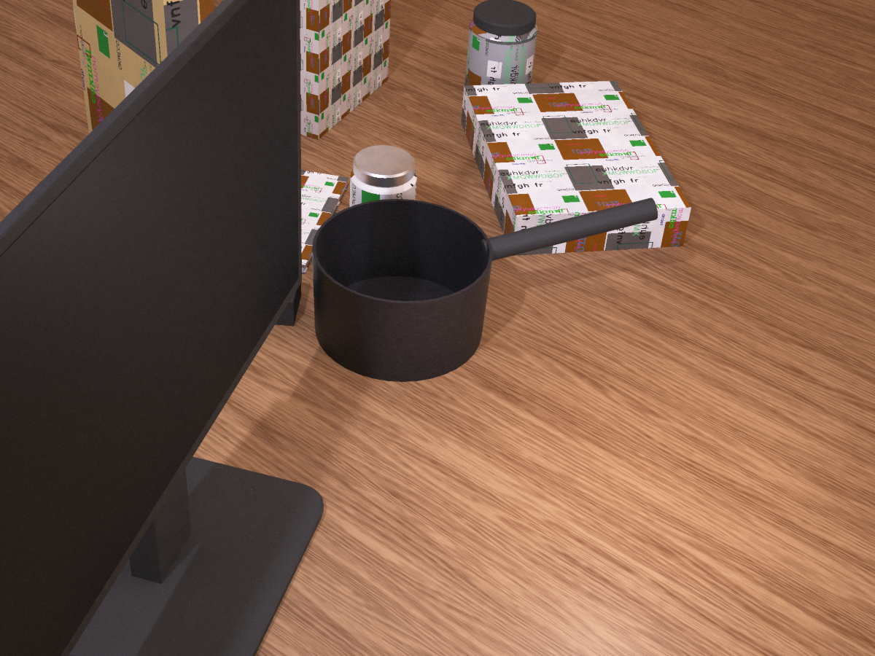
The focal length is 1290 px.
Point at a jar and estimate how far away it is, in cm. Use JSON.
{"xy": [501, 44], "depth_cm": 157.8}
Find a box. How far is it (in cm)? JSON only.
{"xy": [570, 161], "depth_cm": 143.7}
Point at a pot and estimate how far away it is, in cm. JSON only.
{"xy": [418, 269], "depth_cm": 132.2}
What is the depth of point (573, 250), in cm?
138.7
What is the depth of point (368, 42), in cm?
158.1
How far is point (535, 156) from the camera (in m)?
1.441
